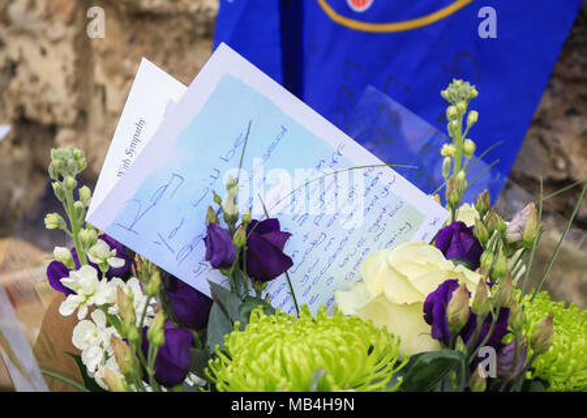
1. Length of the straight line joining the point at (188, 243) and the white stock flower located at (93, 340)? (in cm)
About 8.6 centimeters
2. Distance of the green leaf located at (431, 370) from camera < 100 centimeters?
Yep
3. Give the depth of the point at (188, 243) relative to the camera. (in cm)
About 60.6 centimeters
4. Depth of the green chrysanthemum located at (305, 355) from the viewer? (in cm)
About 51.3 centimeters
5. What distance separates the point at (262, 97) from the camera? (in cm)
About 61.8 centimeters
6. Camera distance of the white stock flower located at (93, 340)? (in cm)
About 58.6 centimeters
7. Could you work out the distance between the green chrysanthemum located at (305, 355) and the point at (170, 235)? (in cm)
About 13.9 centimeters
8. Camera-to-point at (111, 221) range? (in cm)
About 58.6 centimeters
